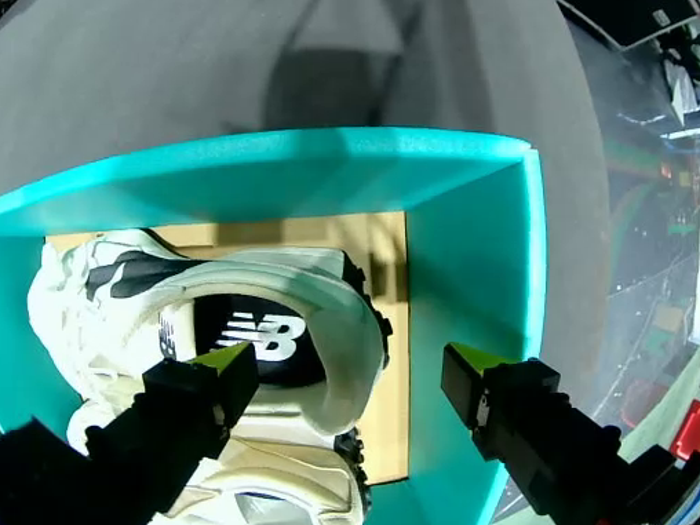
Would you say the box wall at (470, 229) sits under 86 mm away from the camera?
No.
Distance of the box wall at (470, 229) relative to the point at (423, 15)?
Around 23.6 cm.
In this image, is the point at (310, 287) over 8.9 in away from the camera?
No.
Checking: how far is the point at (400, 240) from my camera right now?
Around 21.3 cm.
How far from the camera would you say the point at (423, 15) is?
Around 19.9 cm.
